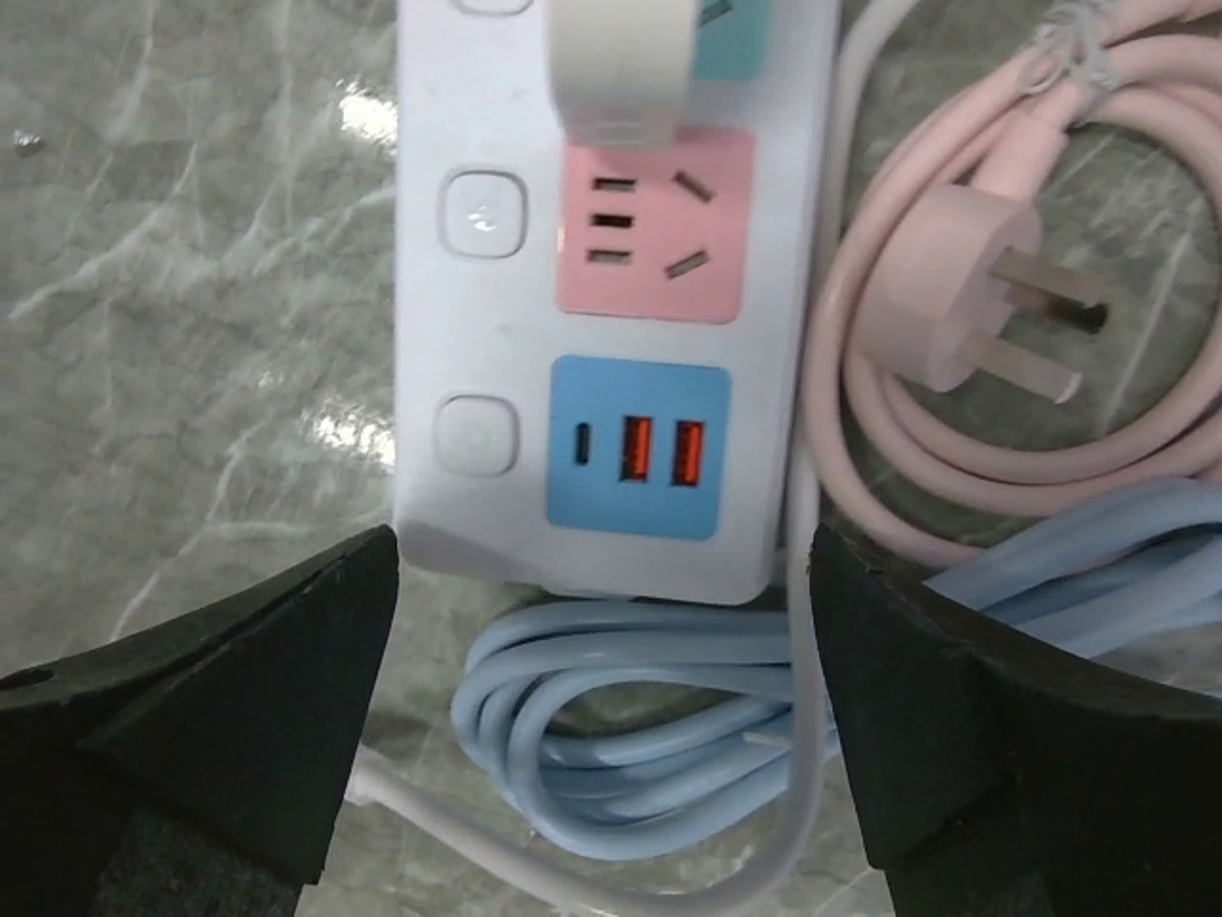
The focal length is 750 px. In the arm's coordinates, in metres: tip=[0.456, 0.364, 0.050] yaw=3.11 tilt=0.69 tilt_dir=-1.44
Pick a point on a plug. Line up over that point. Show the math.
Plug: at (961, 266)
Spot straight below the gripper: (599, 548)
Error right in the picture ≈ 0.063 m
Error up in the picture ≈ 0.054 m
Picture right, in the arm's axes = (cos(yaw), sin(yaw)) = (cos(3.11), sin(3.11)) = (-1.000, 0.032)
Picture up, in the arm's axes = (-sin(yaw), cos(yaw)) = (-0.032, -1.000)
Move = error right * picture right + error up * picture up = 0.063 * (-1.000, 0.032) + 0.054 * (-0.032, -1.000) = (-0.065, -0.052) m
New position = tip + move = (0.456, 0.364) + (-0.065, -0.052) = (0.391, 0.312) m
Distance to move = sqrt((-0.065)^2 + (-0.052)^2) = 0.083 m
Lined up already (within 0.02 m)? 0.083 >= 0.02, so no
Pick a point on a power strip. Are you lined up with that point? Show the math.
Power strip: at (600, 304)
Spot straight below the gripper: (599, 548)
Error right in the picture ≈ 0.000 m
Error up in the picture ≈ 0.048 m
Picture right, in the arm's axes = (cos(yaw), sin(yaw)) = (cos(3.11), sin(3.11)) = (-1.000, 0.032)
Picture up, in the arm's axes = (-sin(yaw), cos(yaw)) = (-0.032, -1.000)
Move = error right * picture right + error up * picture up = 0.000 * (-1.000, 0.032) + 0.048 * (-0.032, -1.000) = (-0.002, -0.048) m
New position = tip + move = (0.456, 0.364) + (-0.002, -0.048) = (0.454, 0.316) m
Distance to move = sqrt((-0.002)^2 + (-0.048)^2) = 0.048 m
Lined up (within 0.02 m)? 0.048 >= 0.02, so no
